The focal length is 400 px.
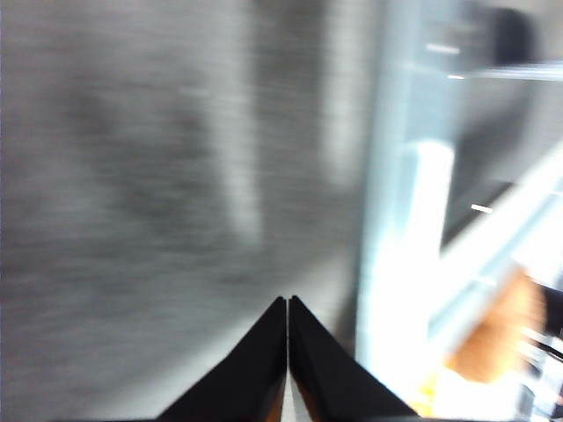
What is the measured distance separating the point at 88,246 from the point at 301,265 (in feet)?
0.250

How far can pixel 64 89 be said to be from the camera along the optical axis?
0.245ft

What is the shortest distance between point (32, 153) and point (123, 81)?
22 mm

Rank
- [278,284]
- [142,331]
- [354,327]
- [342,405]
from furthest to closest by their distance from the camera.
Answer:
[354,327], [278,284], [142,331], [342,405]

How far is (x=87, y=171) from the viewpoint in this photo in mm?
82

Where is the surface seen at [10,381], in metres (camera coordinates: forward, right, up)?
(0.081, -0.057, -0.035)

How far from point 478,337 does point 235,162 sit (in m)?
0.193

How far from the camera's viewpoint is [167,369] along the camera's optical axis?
0.110m

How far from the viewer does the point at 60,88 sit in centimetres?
7.4

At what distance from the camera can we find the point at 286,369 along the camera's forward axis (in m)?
0.109

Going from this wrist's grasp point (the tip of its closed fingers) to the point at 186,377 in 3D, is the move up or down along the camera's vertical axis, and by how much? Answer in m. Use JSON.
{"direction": "down", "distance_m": 0.018}

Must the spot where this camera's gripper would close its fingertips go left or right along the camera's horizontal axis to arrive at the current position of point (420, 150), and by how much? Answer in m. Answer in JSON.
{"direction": "right", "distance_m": 0.061}

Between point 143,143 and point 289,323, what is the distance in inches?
2.23

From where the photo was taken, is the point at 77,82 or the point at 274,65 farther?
the point at 274,65

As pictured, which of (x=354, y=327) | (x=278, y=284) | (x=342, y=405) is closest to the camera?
(x=342, y=405)

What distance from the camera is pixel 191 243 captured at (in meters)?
0.106

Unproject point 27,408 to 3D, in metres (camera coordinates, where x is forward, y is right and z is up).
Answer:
(0.085, -0.056, -0.042)

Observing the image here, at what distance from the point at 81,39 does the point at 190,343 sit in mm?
81

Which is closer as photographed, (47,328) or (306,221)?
(47,328)

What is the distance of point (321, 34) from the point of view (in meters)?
0.122

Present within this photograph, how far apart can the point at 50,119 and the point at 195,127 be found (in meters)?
0.032

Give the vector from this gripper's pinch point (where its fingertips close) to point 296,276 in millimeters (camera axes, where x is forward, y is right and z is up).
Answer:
(20, 2, 6)

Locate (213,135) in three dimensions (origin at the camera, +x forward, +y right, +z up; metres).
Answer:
(0.102, -0.019, 0.019)

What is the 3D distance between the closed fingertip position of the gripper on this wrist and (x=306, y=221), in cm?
3.1

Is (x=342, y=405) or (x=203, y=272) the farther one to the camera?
(x=203, y=272)

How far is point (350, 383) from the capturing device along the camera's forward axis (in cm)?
7.3

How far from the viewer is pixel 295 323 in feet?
0.330
